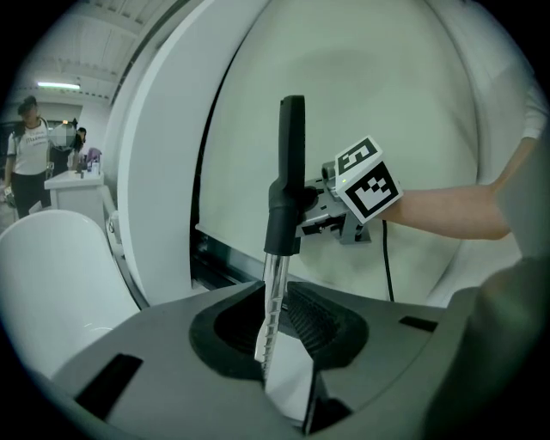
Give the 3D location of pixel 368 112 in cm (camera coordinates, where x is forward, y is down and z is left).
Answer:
(18.8, -22.1, -19.1)

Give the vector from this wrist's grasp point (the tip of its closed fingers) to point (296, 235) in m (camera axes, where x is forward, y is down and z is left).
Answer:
(0.081, -0.029, -0.023)

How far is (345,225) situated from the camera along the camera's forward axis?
6.38 inches

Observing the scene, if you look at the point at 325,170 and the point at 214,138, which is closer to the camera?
the point at 325,170

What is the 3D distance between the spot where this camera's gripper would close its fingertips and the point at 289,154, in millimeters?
135

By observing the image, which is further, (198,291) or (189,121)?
(198,291)

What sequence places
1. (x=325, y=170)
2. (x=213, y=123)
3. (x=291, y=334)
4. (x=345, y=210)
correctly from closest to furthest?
(x=345, y=210) < (x=325, y=170) < (x=213, y=123) < (x=291, y=334)

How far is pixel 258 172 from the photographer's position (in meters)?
0.305

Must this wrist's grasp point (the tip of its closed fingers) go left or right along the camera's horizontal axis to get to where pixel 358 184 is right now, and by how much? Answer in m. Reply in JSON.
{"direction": "right", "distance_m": 0.079}

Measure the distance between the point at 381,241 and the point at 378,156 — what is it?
7.88 inches

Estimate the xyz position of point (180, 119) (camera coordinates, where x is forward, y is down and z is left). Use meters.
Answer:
(0.258, -0.277, 0.263)

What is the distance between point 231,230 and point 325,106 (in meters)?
0.396

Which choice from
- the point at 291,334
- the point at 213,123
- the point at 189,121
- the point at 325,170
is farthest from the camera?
the point at 291,334

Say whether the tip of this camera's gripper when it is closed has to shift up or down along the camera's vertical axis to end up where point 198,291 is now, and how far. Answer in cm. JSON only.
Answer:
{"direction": "down", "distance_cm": 28.5}

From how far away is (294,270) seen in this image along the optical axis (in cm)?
30.9

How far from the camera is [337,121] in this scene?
0.715ft

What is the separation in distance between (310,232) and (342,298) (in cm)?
12.4

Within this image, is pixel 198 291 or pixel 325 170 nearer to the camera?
pixel 325 170

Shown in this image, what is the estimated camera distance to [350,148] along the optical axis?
16.0 cm

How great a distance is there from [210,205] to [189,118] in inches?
10.91

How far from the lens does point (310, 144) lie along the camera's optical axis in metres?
0.249

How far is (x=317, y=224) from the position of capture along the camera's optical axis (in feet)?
0.580

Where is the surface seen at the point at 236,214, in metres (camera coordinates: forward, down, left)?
(0.350, -0.012, 0.109)

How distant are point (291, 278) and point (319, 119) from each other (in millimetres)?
381

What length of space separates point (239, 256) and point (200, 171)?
471mm

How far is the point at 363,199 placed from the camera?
130 millimetres

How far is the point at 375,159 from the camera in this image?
0.104 meters
